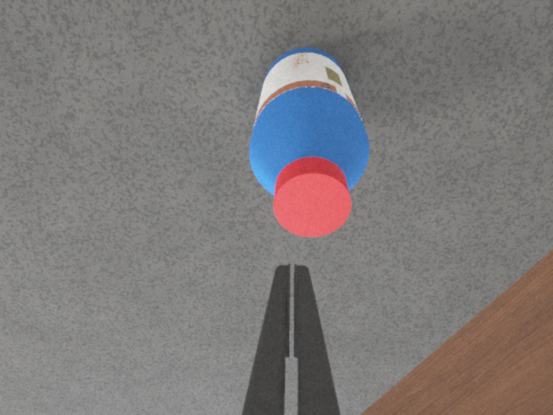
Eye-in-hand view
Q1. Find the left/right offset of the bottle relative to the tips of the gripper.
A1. Right by 6 millimetres.

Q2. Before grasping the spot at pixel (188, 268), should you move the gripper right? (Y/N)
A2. N.

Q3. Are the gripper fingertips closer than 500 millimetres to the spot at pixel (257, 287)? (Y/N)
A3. Y.

